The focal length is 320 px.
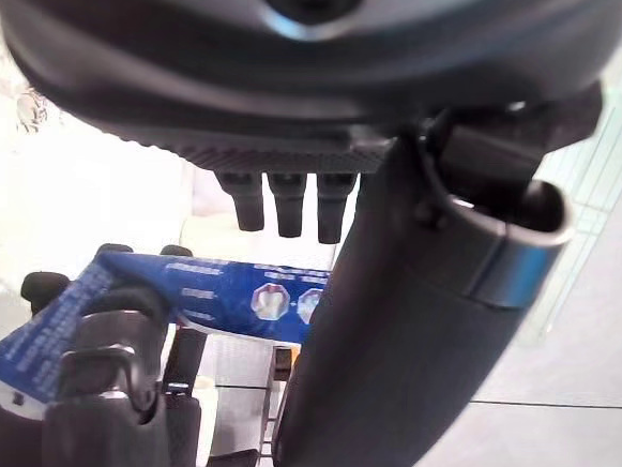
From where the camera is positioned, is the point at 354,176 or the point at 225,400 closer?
the point at 354,176

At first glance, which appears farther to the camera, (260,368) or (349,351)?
(260,368)

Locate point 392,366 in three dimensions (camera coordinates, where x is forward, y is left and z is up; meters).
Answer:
(0.066, -0.017, -0.028)

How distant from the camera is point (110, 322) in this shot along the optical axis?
0.366 feet

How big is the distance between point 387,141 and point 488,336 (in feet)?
0.134

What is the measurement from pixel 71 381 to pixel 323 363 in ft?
0.262

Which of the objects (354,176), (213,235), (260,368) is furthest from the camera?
(260,368)

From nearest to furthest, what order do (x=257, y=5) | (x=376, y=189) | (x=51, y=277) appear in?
(x=257, y=5)
(x=376, y=189)
(x=51, y=277)

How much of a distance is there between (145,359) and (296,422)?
5.9cm

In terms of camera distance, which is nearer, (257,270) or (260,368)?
(257,270)

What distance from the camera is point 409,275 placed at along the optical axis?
2.29 inches

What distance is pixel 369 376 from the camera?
0.226 ft

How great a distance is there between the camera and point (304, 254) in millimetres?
643

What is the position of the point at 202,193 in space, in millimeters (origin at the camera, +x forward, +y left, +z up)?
(593, 196, 72)

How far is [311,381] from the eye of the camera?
3.13 inches

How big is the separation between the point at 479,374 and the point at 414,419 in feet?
0.061

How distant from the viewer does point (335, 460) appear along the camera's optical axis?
0.081m

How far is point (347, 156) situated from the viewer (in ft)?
0.228

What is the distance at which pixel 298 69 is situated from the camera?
0.046 m

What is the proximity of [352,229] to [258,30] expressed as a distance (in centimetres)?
4.1

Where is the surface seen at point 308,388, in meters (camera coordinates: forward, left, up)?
(0.080, 0.001, -0.039)

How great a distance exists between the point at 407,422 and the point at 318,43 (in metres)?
0.076

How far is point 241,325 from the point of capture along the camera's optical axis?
0.135 m
